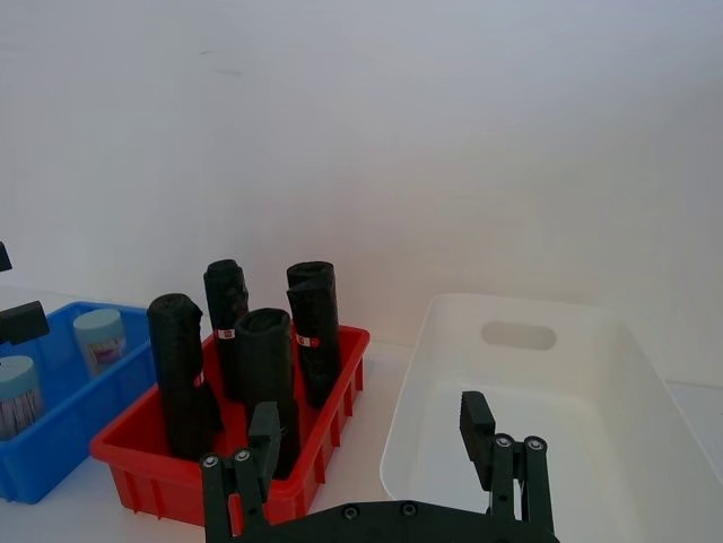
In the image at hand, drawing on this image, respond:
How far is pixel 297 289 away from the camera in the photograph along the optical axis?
1.393 feet

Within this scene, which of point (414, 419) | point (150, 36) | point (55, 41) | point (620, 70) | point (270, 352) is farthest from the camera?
point (55, 41)

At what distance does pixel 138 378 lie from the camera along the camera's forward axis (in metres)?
0.481

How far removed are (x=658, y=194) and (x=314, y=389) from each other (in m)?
0.414

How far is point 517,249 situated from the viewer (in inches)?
20.66

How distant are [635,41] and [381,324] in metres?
0.423

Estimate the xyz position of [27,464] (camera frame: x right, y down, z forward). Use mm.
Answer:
(-275, 159, 365)

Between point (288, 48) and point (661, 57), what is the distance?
0.385 metres

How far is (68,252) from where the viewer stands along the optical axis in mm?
738

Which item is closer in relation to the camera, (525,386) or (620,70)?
(620,70)

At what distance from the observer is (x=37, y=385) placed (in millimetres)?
445

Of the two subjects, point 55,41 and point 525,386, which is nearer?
point 525,386

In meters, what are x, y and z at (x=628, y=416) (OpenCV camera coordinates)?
(0.236, 0.127, 0.387)

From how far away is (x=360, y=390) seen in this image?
0.522m

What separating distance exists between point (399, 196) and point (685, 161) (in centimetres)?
29.6

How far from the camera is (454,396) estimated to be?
1.624 feet

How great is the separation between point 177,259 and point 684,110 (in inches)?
25.86

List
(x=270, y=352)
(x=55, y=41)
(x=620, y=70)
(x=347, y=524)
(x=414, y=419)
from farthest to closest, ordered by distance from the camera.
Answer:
(x=55, y=41), (x=620, y=70), (x=414, y=419), (x=270, y=352), (x=347, y=524)

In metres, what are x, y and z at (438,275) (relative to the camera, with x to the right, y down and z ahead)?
(0.101, 0.004, 0.566)

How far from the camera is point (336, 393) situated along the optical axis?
1.357 ft

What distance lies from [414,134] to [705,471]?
39.7cm

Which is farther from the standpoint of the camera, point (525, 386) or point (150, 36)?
point (150, 36)

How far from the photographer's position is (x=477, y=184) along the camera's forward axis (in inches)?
20.09
